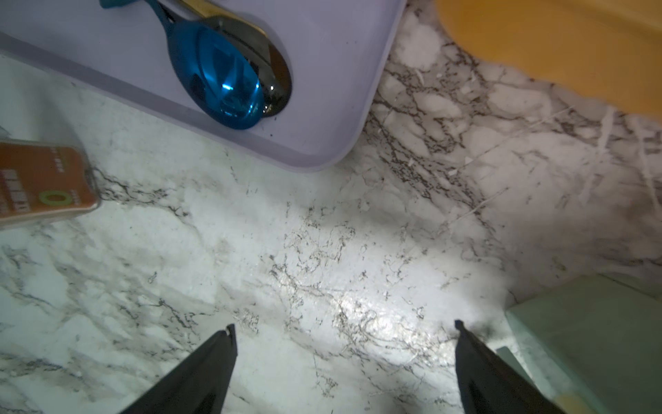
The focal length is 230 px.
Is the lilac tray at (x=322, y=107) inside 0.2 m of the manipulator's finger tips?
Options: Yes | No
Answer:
Yes
